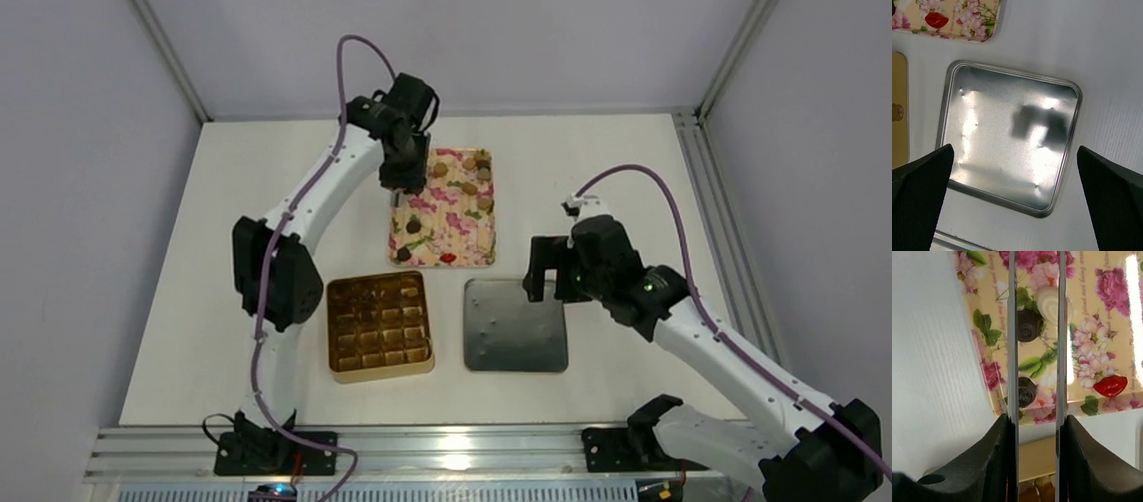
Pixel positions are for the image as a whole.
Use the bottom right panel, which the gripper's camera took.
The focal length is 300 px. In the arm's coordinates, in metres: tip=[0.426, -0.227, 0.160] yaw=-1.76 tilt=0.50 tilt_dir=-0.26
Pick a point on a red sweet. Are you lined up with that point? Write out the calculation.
Red sweet: at (1110, 385)
Where the gripper would land: (1032, 348)
Offset right in the image ~ 0.075 m
Offset up in the image ~ -0.036 m
Image right, in the arm's axes = (cos(yaw), sin(yaw)) = (cos(-1.76), sin(-1.76)) = (-0.188, -0.982)
Image up, in the arm's axes = (-sin(yaw), cos(yaw)) = (0.982, -0.188)
Move = offset right * image right + offset up * image up = 0.075 * (-0.188, -0.982) + (-0.036) * (0.982, -0.188) = (-0.049, -0.067) m
New position = tip + move = (0.426, -0.227) + (-0.049, -0.067) = (0.377, -0.294) m
Distance to move = sqrt((-0.049)**2 + (-0.067)**2) = 0.083 m
Lined up (within 0.02 m)? 0.083 >= 0.02, so no
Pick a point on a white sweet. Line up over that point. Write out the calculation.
White sweet: at (1047, 298)
Where the gripper would land: (1032, 348)
Offset right in the image ~ 0.012 m
Offset up in the image ~ 0.047 m
Image right, in the arm's axes = (cos(yaw), sin(yaw)) = (cos(-1.76), sin(-1.76)) = (-0.188, -0.982)
Image up, in the arm's axes = (-sin(yaw), cos(yaw)) = (0.982, -0.188)
Move = offset right * image right + offset up * image up = 0.012 * (-0.188, -0.982) + 0.047 * (0.982, -0.188) = (0.044, -0.021) m
New position = tip + move = (0.426, -0.227) + (0.044, -0.021) = (0.470, -0.248) m
Distance to move = sqrt(0.044**2 + (-0.021)**2) = 0.049 m
Lined up before moving (within 0.02 m)? 0.049 >= 0.02, so no
